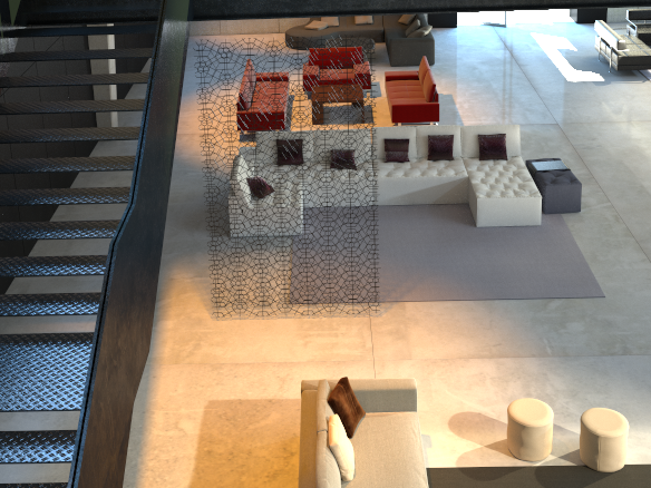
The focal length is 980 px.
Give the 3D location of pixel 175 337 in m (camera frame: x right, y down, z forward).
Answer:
(-1.65, 1.00, 11.09)

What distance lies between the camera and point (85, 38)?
1557 cm

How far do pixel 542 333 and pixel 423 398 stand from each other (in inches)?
69.6

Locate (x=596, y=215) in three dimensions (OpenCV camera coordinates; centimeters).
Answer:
(367, -40, 1350)

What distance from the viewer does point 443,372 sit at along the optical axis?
1037 centimetres

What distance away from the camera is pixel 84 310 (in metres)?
7.52

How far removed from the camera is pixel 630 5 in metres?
9.74

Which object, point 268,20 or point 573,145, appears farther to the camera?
point 268,20

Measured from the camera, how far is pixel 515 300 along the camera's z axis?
11594mm

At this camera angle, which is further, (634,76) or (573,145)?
(634,76)

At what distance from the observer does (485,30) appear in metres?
22.4

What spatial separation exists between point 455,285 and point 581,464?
3.20 m

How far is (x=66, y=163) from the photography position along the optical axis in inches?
333

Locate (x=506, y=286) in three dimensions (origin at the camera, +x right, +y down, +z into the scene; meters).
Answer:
(2.12, 0.48, 11.85)

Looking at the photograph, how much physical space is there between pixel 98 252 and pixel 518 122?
7.72 metres

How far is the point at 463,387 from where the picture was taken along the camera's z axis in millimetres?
10153

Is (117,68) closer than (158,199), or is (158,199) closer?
(158,199)

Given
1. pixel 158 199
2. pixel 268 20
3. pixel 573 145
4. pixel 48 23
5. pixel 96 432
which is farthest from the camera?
pixel 268 20

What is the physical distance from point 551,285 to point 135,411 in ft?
16.5

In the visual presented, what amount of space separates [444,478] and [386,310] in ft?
9.21

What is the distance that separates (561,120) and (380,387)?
910 centimetres

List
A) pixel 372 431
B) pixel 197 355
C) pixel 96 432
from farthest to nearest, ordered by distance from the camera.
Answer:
pixel 197 355 → pixel 372 431 → pixel 96 432

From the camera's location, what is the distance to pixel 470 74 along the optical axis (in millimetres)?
19369
